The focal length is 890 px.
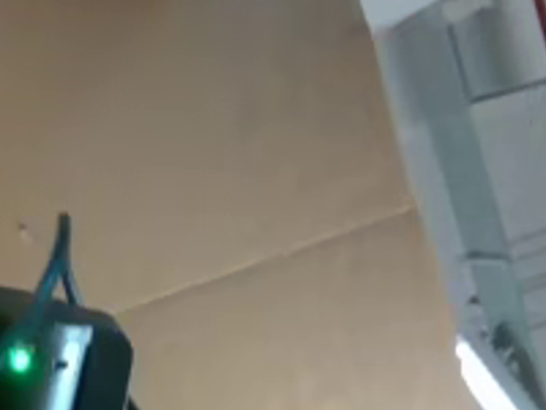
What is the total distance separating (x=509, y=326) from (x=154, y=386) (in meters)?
2.88

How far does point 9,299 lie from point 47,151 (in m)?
0.61

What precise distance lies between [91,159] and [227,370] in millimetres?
268

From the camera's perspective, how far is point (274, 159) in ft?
3.17

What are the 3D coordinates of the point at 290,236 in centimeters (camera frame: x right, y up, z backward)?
(1.6, -3.5, -97.2)

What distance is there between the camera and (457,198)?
374.2 centimetres

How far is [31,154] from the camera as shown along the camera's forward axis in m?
0.90

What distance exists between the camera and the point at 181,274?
941 millimetres

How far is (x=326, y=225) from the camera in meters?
0.98

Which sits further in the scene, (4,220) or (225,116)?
(225,116)

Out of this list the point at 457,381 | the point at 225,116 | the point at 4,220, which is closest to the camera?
the point at 4,220

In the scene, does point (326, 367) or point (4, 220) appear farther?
point (326, 367)

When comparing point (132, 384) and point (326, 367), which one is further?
point (326, 367)

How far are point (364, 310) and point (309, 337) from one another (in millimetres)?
67

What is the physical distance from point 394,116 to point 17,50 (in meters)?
0.40

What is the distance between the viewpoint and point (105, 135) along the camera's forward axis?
3.014 feet

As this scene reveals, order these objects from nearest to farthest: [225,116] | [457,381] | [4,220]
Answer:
[4,220], [225,116], [457,381]

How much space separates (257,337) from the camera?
964 millimetres

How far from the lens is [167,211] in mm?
937

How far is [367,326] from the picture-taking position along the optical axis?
3.272 feet

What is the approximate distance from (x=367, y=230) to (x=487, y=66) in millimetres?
2776

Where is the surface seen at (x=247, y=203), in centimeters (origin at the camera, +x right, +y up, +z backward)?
(-3.0, 0.0, -95.9)

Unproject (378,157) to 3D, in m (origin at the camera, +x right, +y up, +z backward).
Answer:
(0.106, 0.048, -0.996)
